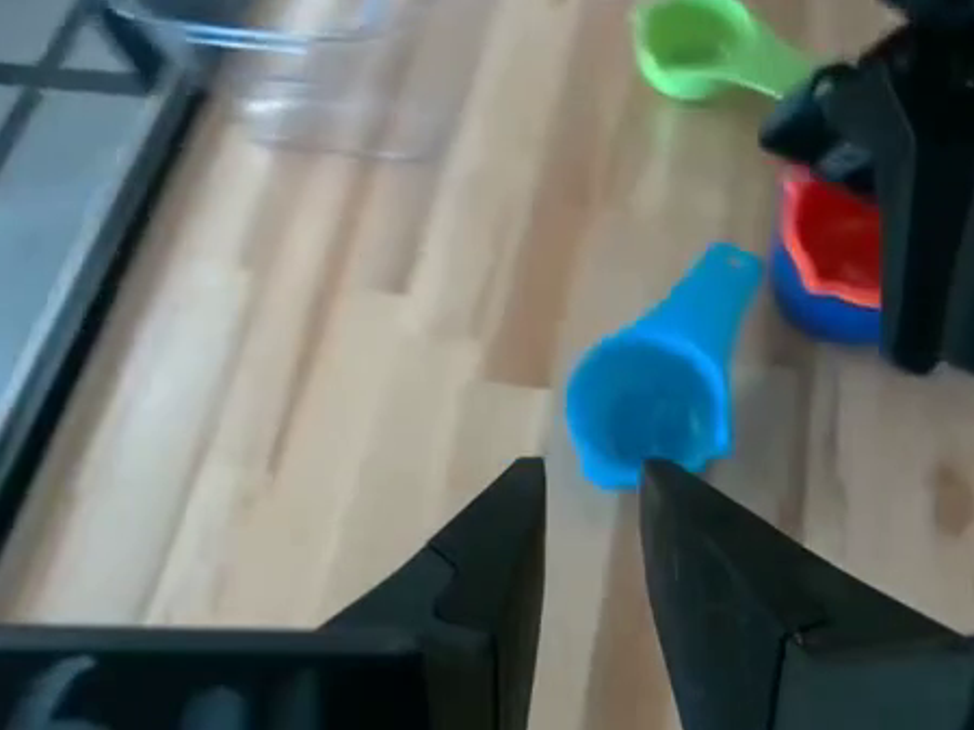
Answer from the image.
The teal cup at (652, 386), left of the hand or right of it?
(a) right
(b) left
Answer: a
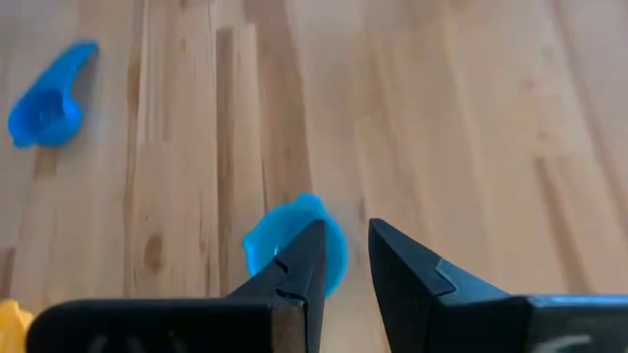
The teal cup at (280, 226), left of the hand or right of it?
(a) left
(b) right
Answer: a
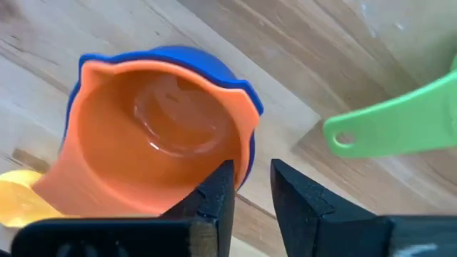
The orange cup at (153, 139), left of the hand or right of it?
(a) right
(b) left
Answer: b
